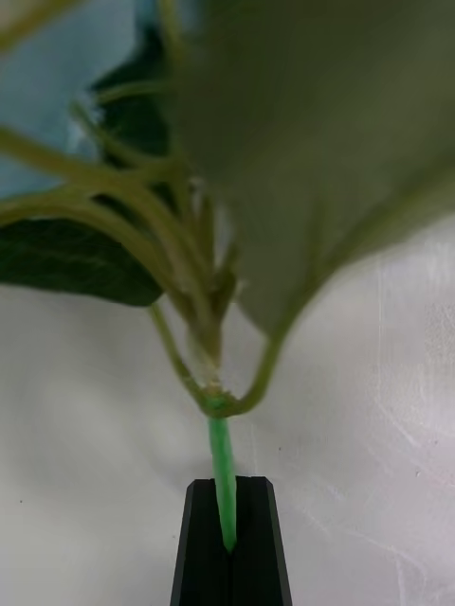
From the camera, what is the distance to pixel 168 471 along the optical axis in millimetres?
109

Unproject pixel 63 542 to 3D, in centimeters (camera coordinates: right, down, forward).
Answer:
(-5.1, 7.6, 11.8)

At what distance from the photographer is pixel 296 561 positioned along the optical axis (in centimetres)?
11.1

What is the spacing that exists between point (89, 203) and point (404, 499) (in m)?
0.115

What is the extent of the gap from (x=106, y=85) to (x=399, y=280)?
0.084 m

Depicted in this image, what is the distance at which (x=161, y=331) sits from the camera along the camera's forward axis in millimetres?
95

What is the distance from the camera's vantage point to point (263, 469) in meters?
0.106

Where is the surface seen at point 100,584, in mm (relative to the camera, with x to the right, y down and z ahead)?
(-40, 91, 119)

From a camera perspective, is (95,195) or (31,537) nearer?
(95,195)

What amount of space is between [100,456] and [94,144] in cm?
8.7

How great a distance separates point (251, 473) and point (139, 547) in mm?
45

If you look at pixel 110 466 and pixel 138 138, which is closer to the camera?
pixel 138 138

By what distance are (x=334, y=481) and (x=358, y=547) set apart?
0.023 m

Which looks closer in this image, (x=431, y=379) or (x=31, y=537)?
(x=431, y=379)

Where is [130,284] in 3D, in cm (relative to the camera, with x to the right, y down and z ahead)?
(-2.3, -0.5, 9.2)

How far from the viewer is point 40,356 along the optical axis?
107 mm

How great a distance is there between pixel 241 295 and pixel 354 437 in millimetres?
51

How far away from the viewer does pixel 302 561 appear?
11.0cm

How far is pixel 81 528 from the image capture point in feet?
0.381

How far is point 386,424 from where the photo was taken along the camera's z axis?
10.0 centimetres

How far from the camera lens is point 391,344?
0.315 ft
